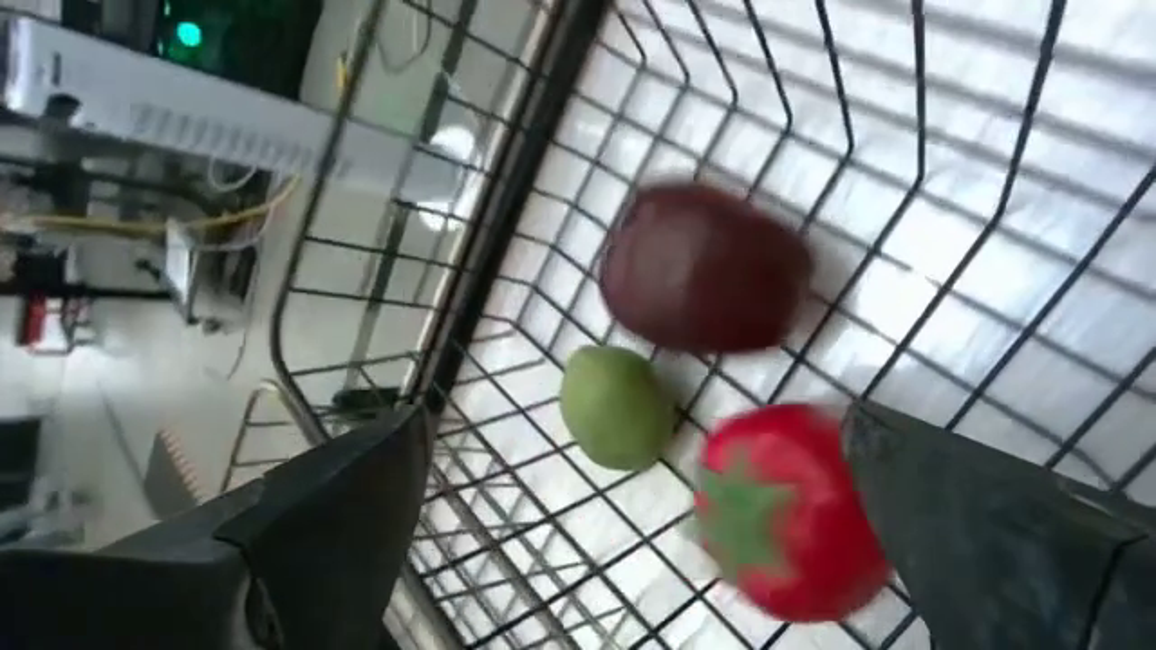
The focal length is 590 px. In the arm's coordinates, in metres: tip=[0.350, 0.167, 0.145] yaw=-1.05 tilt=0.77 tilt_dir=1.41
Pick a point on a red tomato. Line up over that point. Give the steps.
Red tomato: at (792, 515)
Where the gripper would land: (797, 415)
Gap right in the image: about 0.001 m
Gap up in the image: about -0.028 m
Image right, in the arm's axes = (cos(yaw), sin(yaw)) = (cos(-1.05), sin(-1.05)) = (0.498, -0.867)
Image up, in the arm's axes = (-sin(yaw), cos(yaw)) = (0.867, 0.498)
Move = gap right * image right + gap up * image up = 0.001 * (0.498, -0.867) + (-0.028) * (0.867, 0.498) = (-0.024, -0.015) m
New position = tip + move = (0.350, 0.167) + (-0.024, -0.015) = (0.326, 0.152) m
Distance to move = sqrt((-0.024)^2 + (-0.015)^2) = 0.028 m
Lined up to begin with (within 0.02 m)? 0.028 >= 0.02, so no
